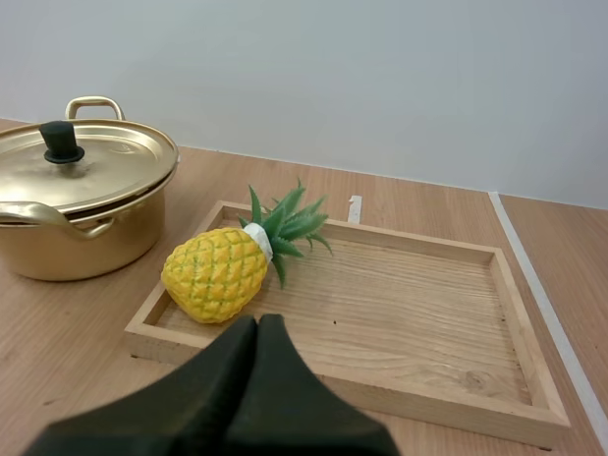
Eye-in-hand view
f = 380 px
(1) How much distance separates the camera from the pineapple @ (217, 273), in millimeters? Just the number.
Solution: 232
(2) How much distance separates the camera from the spot at pixel (303, 127), in millimeters? Just the number.
Solution: 463
(3) How much distance separates the camera from the wooden tray @ (409, 304), in millimeters? Just the number.
Solution: 293
